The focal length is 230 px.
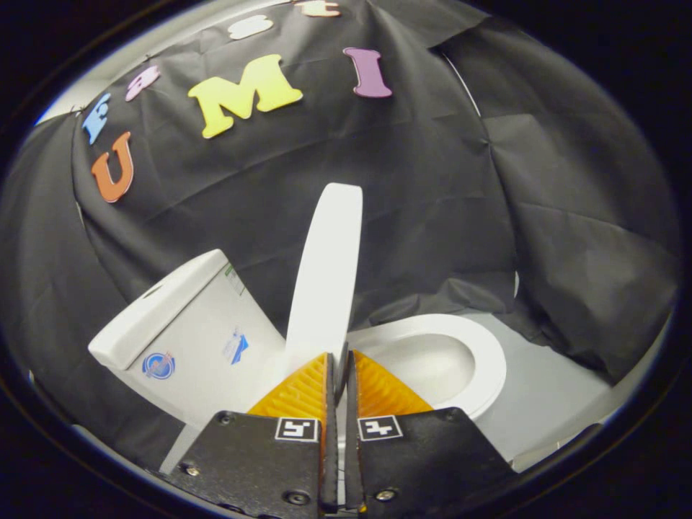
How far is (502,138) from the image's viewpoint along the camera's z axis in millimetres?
548

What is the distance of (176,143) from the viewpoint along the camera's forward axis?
24.38 inches

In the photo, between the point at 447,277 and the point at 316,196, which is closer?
the point at 316,196

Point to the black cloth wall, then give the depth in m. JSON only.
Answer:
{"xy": [433, 187], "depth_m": 0.865}

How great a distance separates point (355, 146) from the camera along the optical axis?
0.766 meters

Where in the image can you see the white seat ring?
[484,352]

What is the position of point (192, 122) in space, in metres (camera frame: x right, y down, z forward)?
(-0.596, -0.628, 0.592)

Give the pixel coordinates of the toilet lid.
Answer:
(326, 278)

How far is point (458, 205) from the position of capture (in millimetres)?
881

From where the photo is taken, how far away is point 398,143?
0.775 m

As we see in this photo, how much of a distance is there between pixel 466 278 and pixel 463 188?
509 mm

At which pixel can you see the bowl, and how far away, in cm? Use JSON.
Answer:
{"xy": [430, 360], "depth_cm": 46.2}

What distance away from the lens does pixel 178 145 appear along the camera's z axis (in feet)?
2.049

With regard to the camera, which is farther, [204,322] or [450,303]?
[450,303]

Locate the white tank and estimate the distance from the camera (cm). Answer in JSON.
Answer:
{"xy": [189, 338], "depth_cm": 26.8}

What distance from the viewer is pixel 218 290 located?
1.288 feet

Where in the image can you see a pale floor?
(549, 389)

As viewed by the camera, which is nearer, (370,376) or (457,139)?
(370,376)

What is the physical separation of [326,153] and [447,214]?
1.888 ft

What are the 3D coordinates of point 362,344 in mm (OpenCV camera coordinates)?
(36, 213, 475)

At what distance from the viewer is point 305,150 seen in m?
0.747

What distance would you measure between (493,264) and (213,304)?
1.126 m

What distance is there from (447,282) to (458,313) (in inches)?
7.47
